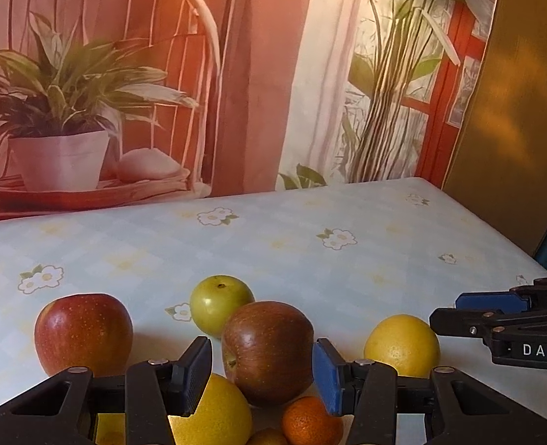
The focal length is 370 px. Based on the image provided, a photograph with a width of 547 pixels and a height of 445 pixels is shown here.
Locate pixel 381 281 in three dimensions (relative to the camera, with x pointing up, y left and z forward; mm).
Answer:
(-57, -108, 351)

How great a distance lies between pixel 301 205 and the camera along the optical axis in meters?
0.459

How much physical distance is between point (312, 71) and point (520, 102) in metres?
0.455

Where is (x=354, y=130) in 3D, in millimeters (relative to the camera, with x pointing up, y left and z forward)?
(155, -134, 590)

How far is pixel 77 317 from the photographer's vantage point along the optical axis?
0.619ft

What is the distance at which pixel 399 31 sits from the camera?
508 mm

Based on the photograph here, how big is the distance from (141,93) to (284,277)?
0.293m

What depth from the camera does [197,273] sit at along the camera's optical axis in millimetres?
324

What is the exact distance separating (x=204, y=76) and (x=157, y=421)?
0.452 metres

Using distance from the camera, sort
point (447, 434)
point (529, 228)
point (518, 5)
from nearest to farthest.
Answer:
point (447, 434), point (518, 5), point (529, 228)

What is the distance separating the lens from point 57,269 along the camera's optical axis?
11.68 inches

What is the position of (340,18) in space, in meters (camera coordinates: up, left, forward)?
(0.298, -0.099, 0.471)

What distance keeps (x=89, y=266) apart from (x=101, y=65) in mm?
249

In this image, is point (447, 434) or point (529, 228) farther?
point (529, 228)

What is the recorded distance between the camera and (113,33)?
0.369m

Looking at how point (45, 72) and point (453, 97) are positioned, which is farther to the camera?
point (453, 97)

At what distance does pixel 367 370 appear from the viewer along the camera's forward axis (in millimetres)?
101

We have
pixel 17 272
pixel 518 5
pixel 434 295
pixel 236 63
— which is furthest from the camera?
pixel 518 5

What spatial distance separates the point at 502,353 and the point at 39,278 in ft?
1.170

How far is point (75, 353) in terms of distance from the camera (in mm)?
181

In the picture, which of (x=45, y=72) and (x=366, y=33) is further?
(x=366, y=33)

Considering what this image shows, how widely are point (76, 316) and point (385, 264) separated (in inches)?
11.83

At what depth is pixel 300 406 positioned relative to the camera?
7.55 inches
